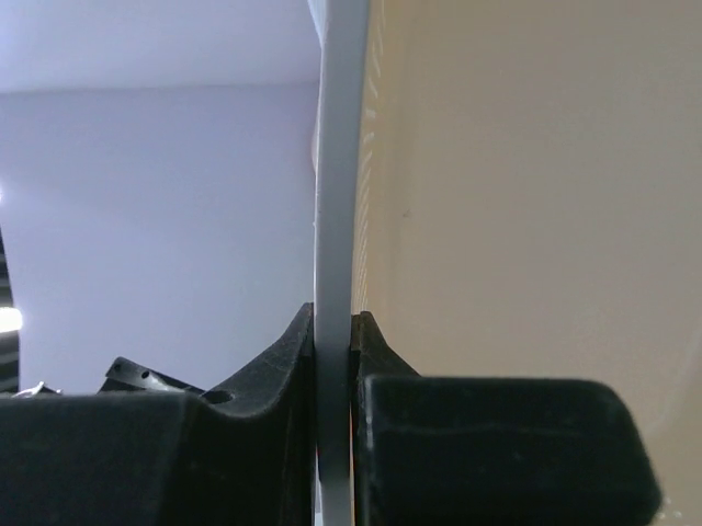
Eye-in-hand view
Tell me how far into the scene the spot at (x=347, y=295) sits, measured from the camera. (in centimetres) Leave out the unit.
11.0
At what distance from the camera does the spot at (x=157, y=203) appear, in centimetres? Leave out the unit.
77.5
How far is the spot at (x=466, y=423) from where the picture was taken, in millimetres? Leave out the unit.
32
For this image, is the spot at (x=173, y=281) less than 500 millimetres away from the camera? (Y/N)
N
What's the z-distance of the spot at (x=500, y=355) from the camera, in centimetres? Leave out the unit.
31.5
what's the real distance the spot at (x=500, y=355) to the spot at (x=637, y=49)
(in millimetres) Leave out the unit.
215
